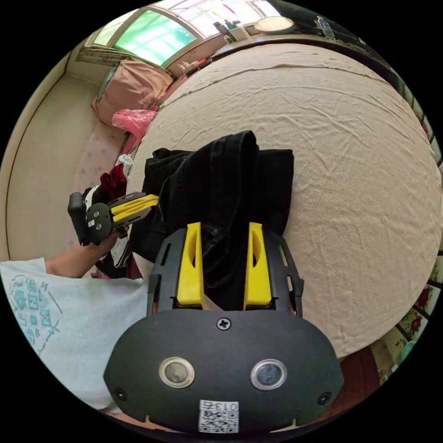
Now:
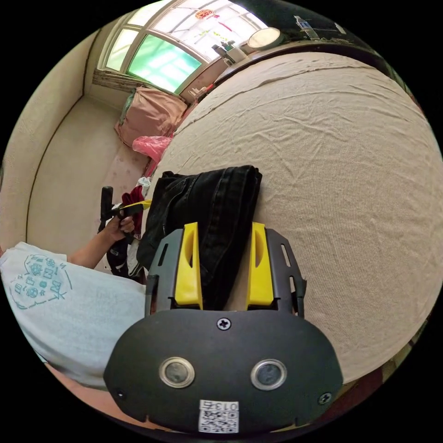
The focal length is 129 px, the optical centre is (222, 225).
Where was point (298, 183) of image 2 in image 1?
[332, 176]
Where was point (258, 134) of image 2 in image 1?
[283, 116]
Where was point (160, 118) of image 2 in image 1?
[142, 91]
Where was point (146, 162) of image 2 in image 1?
[123, 139]
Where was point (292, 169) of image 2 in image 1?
[325, 161]
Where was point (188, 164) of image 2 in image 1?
[189, 137]
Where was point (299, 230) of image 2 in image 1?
[334, 220]
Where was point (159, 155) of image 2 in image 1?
[142, 129]
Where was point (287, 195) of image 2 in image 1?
[323, 186]
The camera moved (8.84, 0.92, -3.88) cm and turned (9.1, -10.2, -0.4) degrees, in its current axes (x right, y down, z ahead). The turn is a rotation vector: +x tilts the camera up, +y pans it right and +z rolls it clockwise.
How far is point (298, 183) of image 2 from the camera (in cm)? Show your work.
Same point in image 1: (332, 176)
Lens distortion: too large to triangulate
Depth by eye ≈ 17.1 cm
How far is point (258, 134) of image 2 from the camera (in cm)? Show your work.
Same point in image 1: (283, 116)
Lens distortion: too large to triangulate
Depth by eye ≈ 25.1 cm
